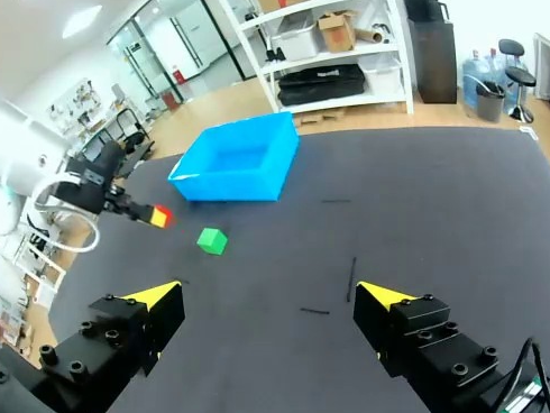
> Work out how far the surface at (353, 233) is from the camera's viewpoint. Reply in plain English.
The camera is 29.7 cm from the surface at (353, 233).
> In this picture, how far from the camera is the surface at (372, 103)? Reply in plain English.
Roughly 176.1 cm from the viewpoint.
> Which is further off, the surface at (208, 174) or the surface at (126, 93)? Reply in plain English.
The surface at (126, 93) is further.
> In this picture, how far from the camera is the surface at (451, 165)? Reply in plain English.
29.2 cm from the camera.
